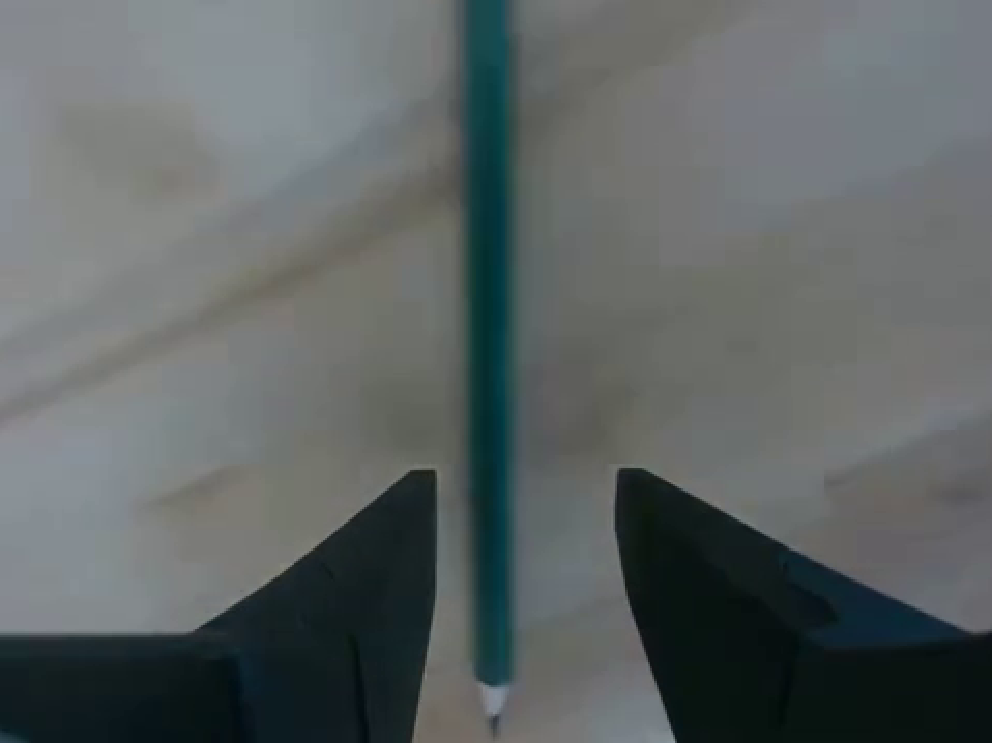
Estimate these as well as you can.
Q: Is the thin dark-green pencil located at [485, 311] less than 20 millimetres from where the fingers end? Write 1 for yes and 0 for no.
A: 0
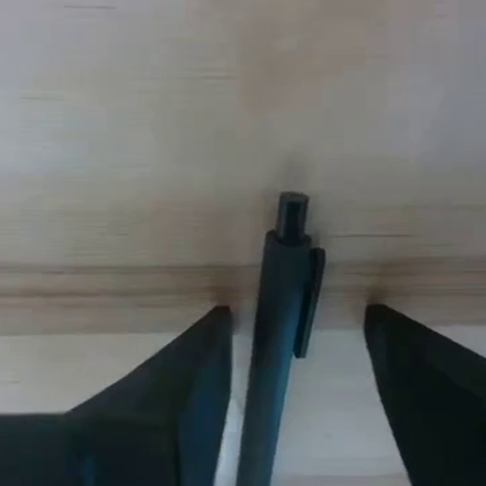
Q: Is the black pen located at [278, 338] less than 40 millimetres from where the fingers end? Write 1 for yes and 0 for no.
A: 1
